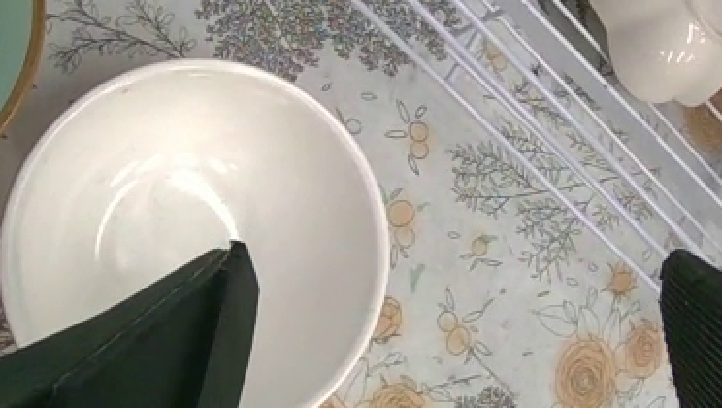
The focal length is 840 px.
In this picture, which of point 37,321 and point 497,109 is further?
point 497,109

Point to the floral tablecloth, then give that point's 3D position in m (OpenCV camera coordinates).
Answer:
(492, 183), at (0.061, -0.009, 0.379)

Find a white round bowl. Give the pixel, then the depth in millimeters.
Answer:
(162,203), 300 millimeters

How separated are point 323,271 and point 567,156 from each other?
0.16 meters

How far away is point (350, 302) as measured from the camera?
287 mm

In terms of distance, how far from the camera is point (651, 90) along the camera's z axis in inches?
14.91

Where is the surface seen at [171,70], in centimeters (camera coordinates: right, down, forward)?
(-5.6, -4.0, 25.7)

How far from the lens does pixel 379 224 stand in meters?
0.28

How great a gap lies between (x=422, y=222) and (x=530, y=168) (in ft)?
0.21

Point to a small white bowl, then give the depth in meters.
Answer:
(666, 8), 0.358 meters

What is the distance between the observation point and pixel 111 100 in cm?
25.4

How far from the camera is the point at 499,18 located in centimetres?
38.5

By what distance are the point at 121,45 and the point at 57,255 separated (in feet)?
0.27

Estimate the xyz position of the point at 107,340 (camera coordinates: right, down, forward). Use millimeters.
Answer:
(-29, 16, 103)

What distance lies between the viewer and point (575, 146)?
1.330ft

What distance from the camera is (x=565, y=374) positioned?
39.1cm

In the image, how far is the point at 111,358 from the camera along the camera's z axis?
98 millimetres

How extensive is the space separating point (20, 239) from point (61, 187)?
2.6cm

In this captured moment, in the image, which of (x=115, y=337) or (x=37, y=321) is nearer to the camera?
(x=115, y=337)

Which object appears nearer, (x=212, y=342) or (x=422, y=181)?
(x=212, y=342)
